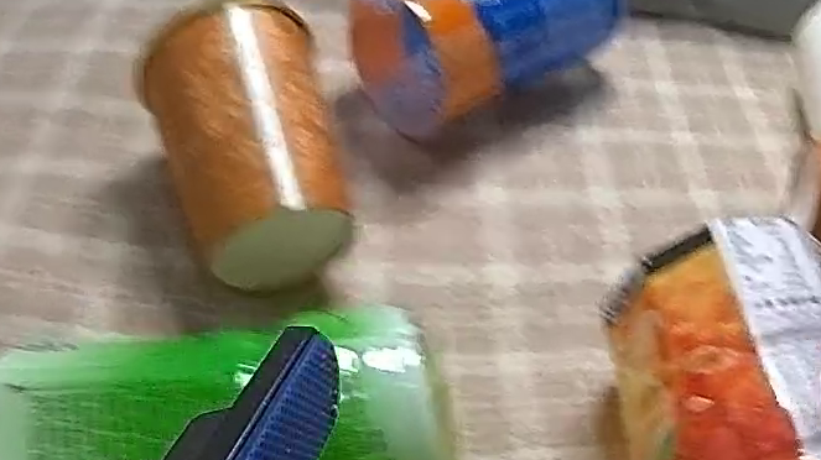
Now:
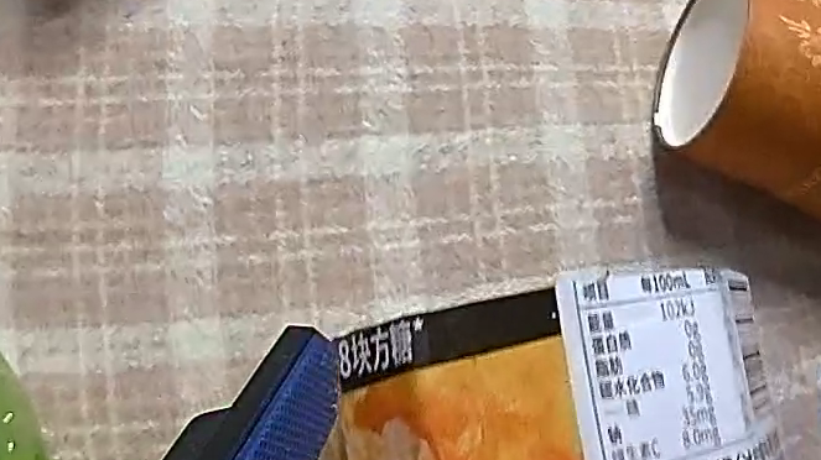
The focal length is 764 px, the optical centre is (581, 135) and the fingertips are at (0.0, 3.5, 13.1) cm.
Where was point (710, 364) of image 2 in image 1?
[795, 255]
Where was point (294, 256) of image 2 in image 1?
[571, 321]
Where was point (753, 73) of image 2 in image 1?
out of view
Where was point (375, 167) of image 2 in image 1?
[615, 277]
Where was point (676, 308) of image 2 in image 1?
[772, 232]
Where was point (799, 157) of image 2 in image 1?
out of view
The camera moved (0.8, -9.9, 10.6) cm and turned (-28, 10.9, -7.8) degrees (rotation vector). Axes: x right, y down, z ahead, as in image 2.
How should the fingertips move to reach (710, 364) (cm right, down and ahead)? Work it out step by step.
In image 1: (795, 255)
Lens distortion: small
Corrected for the turn = (795, 255) rotated by (28, -10.9, 7.8) degrees = (655, -108)
Parallax in y = -108 − 364 = -472 px
Pixels from centre = -108 − 135 = -243 px
Depth = (focal length × move down − pixels from centre × move ahead) / parallax = (764 × (-9.9) − (-243) × 10.6) / (-472) = (-7563.6 − (-2575.8)) / (-472) = -4987.8 / (-472) = 10.6 cm
Right of the camera ≈ 1.9 cm
Down from the camera ≈ 3.3 cm
From the fingertips = (right, down, depth) − fingertips = (1.9, 3.3, 10.6) − (0.0, 3.5, 13.1) = (1.9, -0.2, -2.5) cm
Would the fingertips close on that exact spot? yes
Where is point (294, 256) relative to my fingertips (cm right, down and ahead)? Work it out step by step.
In image 1: (571, 321)
Lens distortion: noticeable, but triangulation still works here
Corrected for the turn = (571, 321) rotated by (28, -10.9, 7.8) degrees = (421, -74)
Parallax in y = -74 − 256 = -330 px
Pixels from centre = -74 − 135 = -209 px
Depth = (focal length × move down − pixels from centre × move ahead) / parallax = (764 × (-9.9) − (-209) × 10.6) / (-330) = (-7563.6 − (-2215.4)) / (-330) = -5348.2 / (-330) = 16.2 cm
Right of the camera ≈ -6.5 cm
Down from the camera ≈ 2.7 cm
From the fingertips = (right, down, depth) − fingertips = (-6.5, 2.7, 16.2) − (0.0, 3.5, 13.1) = (-6.5, -0.8, 3.1) cm
Would the fingertips close on that exact spot? no
